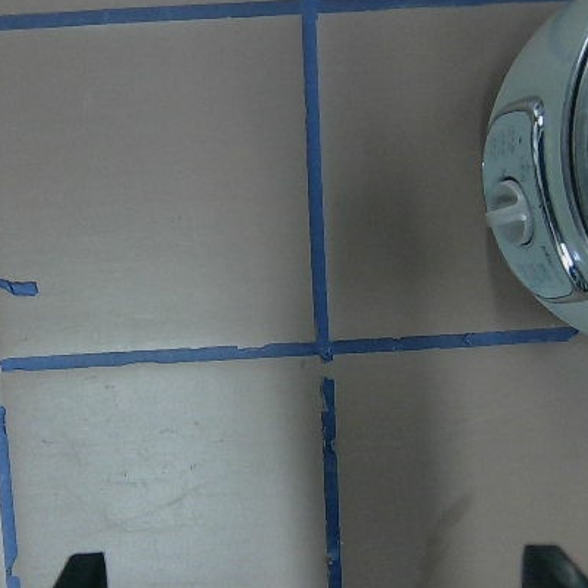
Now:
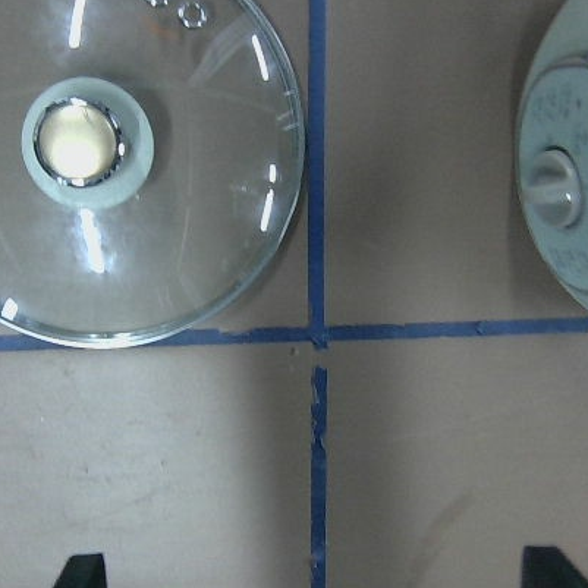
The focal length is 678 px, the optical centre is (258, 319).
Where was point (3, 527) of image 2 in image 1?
[52, 528]
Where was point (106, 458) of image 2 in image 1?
[141, 463]
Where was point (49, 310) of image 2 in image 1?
[93, 331]
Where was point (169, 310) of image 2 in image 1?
[194, 329]
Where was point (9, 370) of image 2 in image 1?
[59, 386]
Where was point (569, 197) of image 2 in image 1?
[523, 218]
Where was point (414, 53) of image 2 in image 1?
[395, 108]
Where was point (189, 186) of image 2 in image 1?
[210, 225]
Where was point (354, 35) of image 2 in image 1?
[343, 96]
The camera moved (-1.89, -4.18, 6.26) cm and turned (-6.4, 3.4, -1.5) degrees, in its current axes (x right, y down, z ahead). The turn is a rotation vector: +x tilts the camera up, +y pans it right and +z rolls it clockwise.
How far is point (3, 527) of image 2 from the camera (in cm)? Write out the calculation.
Match in image 1: (52, 528)
Lens distortion: small
Corrected for the turn = (52, 528) rotated by (6.4, -3.4, 1.5) degrees = (9, 445)
Disparity in y = 445 − 527 = -82 px
Pixels from centre = 445 − 319 = 126 px
Depth = (focal length × move down − pixels from centre × move ahead) ÷ disparity = (678 × (-4.18) − 126 × 6.26) ÷ (-82) = (-2834.04 − 788.76) ÷ (-82) = -3622.8 ÷ (-82) = 44.2 cm
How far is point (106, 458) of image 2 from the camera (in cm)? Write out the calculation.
Match in image 1: (141, 463)
Lens distortion: small
Corrected for the turn = (141, 463) rotated by (6.4, -3.4, 1.5) degrees = (99, 383)
Disparity in y = 383 − 458 = -75 px
Pixels from centre = 383 − 319 = 64 px
Depth = (focal length × move down − pixels from centre × move ahead) ÷ disparity = (678 × (-4.18) − 64 × 6.26) ÷ (-75) = (-2834.04 − 400.64) ÷ (-75) = -3234.68 ÷ (-75) = 43.1 cm
